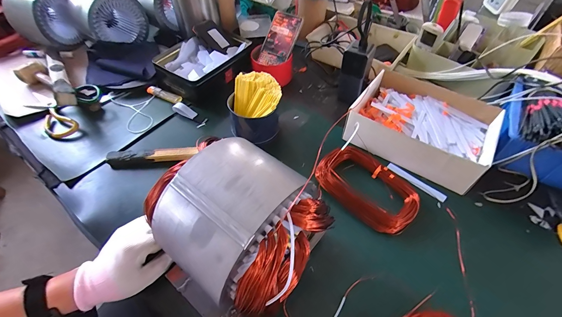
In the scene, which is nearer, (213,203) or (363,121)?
(213,203)

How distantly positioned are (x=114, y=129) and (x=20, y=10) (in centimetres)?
46.1

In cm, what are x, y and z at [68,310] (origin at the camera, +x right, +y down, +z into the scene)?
(-27.8, 19.8, 35.0)

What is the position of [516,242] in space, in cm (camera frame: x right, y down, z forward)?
(36.7, 13.1, 41.9)

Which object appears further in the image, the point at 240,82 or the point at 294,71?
the point at 294,71

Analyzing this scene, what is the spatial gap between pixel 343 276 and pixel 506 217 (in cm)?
30.3

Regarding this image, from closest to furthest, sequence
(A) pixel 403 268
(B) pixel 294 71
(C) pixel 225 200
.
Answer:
(C) pixel 225 200, (A) pixel 403 268, (B) pixel 294 71

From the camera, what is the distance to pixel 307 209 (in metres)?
0.260

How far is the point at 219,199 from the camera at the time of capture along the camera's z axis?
241mm

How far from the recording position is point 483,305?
0.361 metres

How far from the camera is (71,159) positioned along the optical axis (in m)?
0.522

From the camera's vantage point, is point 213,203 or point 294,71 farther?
point 294,71

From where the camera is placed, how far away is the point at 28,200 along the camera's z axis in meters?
1.350

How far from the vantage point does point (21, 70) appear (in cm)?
64.2

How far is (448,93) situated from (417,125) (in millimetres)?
109

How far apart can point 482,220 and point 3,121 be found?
3.164 feet

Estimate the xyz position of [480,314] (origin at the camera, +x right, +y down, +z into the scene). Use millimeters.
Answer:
(262, 205, 353)

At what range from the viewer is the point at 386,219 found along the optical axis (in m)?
0.421

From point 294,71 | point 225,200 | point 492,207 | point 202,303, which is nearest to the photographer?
point 225,200

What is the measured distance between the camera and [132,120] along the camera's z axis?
58.8cm

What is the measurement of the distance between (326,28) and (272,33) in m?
0.192

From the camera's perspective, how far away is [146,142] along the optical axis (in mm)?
561

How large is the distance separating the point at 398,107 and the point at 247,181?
416 mm
